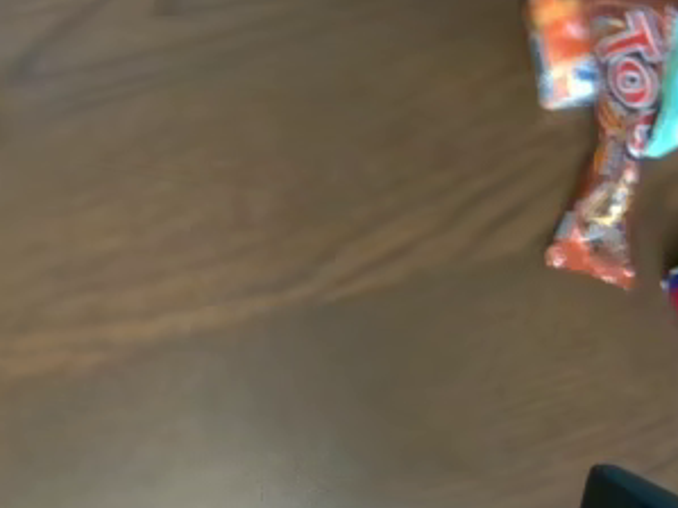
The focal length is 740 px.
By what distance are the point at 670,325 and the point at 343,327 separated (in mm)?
199

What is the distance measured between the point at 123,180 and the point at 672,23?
37.0cm

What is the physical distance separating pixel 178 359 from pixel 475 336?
0.662ft

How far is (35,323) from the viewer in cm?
52.5

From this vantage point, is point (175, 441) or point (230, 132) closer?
point (175, 441)

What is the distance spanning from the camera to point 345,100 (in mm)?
548

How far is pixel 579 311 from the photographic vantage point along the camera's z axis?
0.508 meters

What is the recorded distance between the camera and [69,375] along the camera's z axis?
0.516 m

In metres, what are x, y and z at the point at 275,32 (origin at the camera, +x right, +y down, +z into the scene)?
(-0.049, -0.167, 0.562)

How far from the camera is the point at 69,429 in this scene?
1.664 feet

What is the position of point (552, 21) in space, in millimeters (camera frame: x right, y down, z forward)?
(134, -151, 521)

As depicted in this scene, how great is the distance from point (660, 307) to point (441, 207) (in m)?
0.146

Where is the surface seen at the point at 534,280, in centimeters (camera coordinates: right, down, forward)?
(12.3, 1.7, 51.4)

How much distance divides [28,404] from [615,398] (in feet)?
1.303

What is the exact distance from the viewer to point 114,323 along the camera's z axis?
20.57 inches

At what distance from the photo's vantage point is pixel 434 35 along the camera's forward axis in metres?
0.554

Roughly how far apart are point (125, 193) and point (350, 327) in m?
0.195

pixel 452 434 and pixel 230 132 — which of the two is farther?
pixel 230 132

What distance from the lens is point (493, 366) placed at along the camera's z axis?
0.503m

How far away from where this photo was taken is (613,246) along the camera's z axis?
0.501 m
